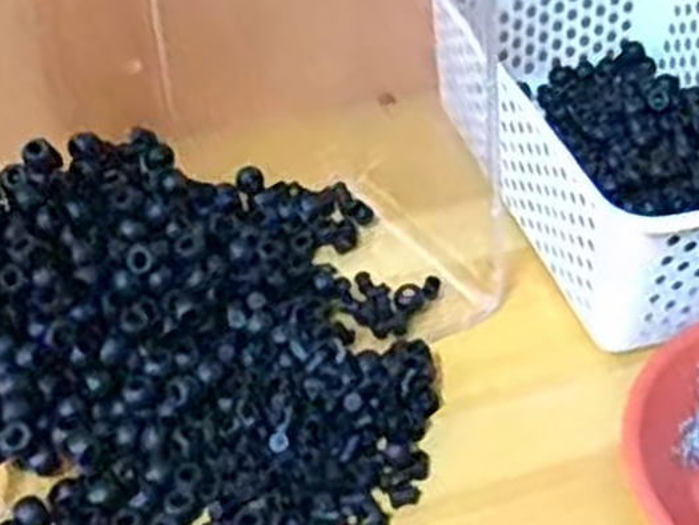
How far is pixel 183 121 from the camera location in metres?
0.734

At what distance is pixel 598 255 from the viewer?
54.9cm

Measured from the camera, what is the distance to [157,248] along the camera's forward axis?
579 millimetres

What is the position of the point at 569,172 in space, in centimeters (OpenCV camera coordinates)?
(11.4, -4.7, 53.9)

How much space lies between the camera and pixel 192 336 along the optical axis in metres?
0.562

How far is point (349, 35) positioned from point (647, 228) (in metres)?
0.290

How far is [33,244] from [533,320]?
0.279 m

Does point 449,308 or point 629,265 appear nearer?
point 629,265

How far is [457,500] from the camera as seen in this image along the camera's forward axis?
524 millimetres

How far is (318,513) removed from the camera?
50.9cm

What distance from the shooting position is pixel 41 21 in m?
0.678

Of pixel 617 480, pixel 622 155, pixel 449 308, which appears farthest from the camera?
pixel 622 155

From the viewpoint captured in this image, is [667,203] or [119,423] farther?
[667,203]

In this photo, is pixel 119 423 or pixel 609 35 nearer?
pixel 119 423

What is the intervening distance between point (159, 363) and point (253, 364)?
4.8 cm

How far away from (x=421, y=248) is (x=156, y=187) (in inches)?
6.32

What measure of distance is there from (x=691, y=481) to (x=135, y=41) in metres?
0.441

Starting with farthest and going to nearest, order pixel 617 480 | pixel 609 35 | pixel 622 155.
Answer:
pixel 609 35
pixel 622 155
pixel 617 480

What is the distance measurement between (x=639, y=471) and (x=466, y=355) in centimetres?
12.5

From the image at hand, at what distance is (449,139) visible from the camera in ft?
2.479

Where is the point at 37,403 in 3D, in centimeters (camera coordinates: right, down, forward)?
(-15.5, 6.9, 53.7)

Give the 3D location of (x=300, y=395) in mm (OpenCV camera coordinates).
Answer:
(-25, 67, 538)

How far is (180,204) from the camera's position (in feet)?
1.980
